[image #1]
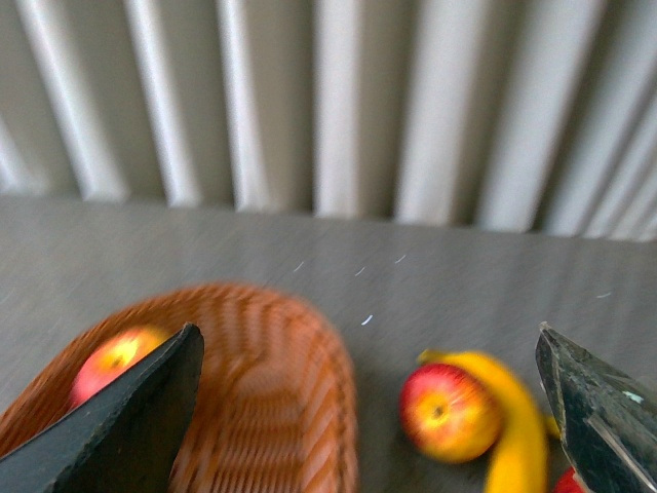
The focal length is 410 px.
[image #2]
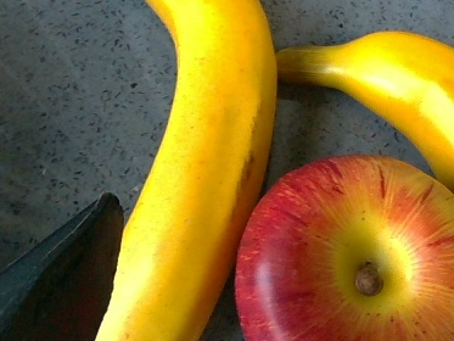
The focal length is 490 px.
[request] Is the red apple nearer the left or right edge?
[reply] Right
